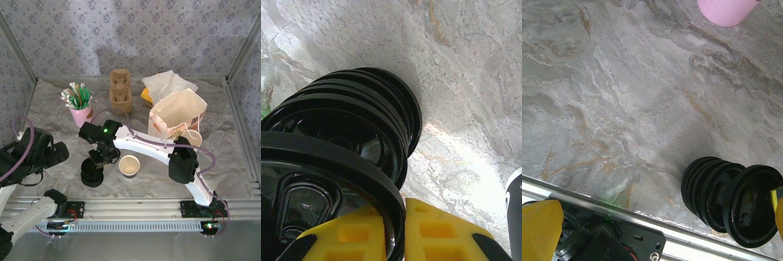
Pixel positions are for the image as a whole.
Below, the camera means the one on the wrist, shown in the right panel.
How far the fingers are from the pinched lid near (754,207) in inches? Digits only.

7.7

